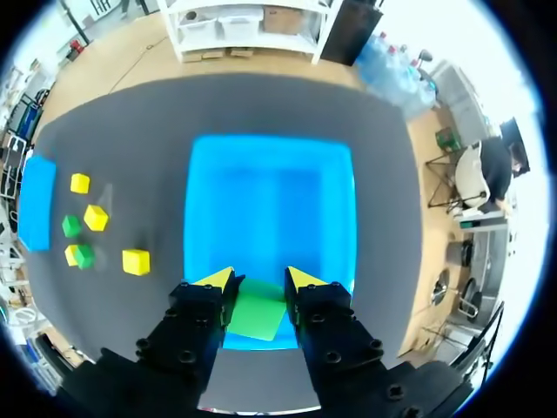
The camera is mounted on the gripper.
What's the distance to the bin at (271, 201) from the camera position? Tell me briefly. Close to 9 inches.
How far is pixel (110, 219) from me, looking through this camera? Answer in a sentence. It's 9 inches away.
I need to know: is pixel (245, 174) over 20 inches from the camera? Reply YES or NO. NO
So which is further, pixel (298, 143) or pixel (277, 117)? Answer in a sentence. The more distant is pixel (277, 117).
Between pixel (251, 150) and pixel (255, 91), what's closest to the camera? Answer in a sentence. That's pixel (251, 150).
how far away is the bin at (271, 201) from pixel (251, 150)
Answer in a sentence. The distance is about 3 inches.
